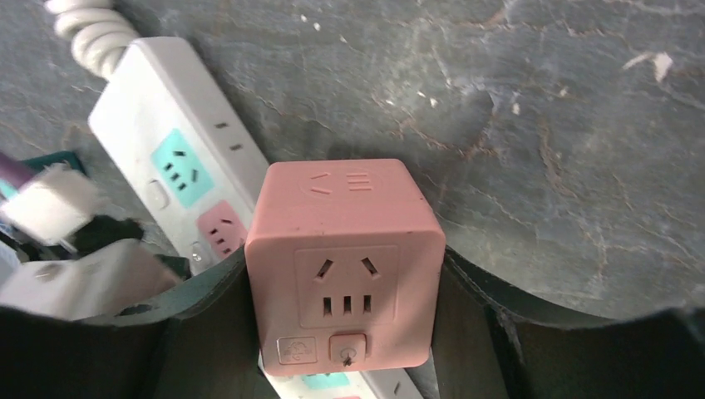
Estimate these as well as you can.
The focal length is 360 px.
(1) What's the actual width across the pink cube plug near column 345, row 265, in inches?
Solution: About 2.3in.
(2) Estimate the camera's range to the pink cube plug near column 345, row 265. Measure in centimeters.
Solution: Maybe 10.5cm.
